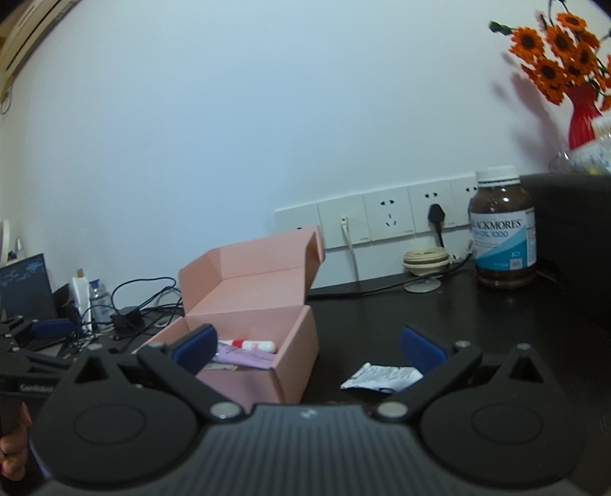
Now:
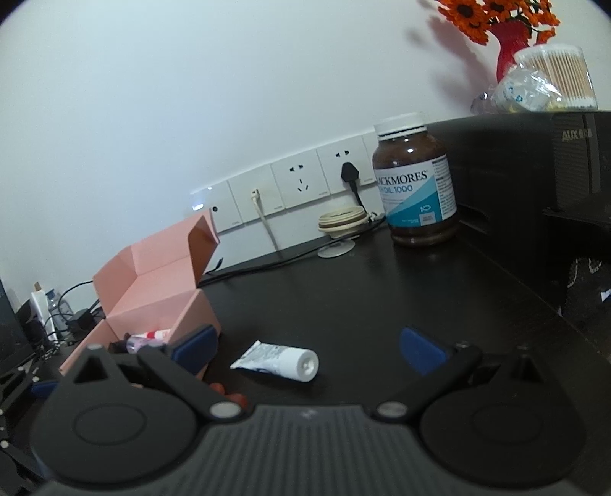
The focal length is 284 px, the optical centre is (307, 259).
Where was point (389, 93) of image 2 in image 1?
[475, 143]
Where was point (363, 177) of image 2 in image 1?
[447, 220]
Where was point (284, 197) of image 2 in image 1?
[371, 229]
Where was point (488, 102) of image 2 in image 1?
[564, 162]
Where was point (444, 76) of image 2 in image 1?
[521, 132]
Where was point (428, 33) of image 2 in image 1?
[510, 88]
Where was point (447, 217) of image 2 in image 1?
[530, 265]
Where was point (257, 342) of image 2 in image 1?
[367, 364]
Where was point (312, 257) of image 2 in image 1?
[399, 291]
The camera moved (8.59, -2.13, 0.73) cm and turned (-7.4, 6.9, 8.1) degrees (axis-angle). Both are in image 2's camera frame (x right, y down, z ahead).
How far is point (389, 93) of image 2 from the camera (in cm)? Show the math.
In image 1: (475, 143)
Lens distortion: too large to triangulate
Depth by eye: about 43.7 cm
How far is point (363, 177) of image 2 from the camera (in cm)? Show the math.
In image 1: (447, 220)
Lens distortion: too large to triangulate
Depth by eye: about 48.6 cm
